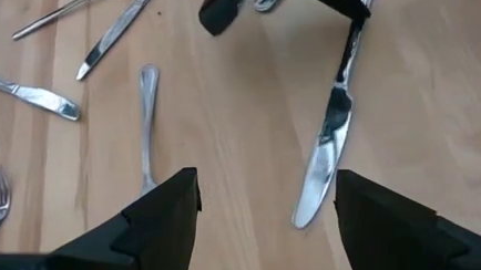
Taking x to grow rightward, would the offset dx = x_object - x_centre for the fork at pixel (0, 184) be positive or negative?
Negative.
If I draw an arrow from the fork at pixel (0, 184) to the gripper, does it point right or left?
Right.
